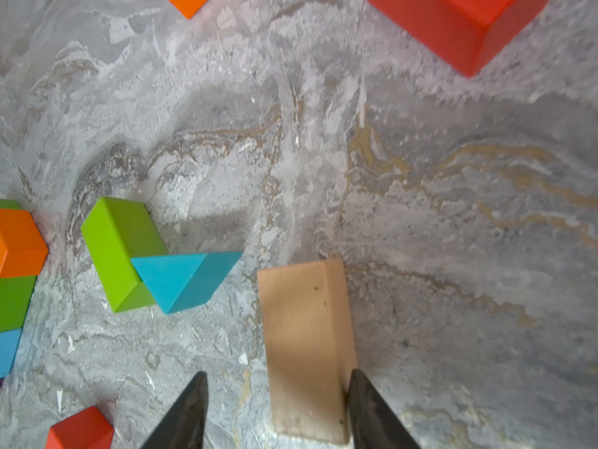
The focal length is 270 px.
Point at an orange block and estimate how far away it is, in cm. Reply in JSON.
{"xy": [16, 247], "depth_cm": 23.3}
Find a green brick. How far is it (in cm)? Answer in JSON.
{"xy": [3, 298], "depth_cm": 24.7}
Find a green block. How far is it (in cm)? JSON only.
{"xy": [119, 232], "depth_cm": 15.5}
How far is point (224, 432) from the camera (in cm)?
15.1
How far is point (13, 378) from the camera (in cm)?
27.8
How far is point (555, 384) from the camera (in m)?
0.090
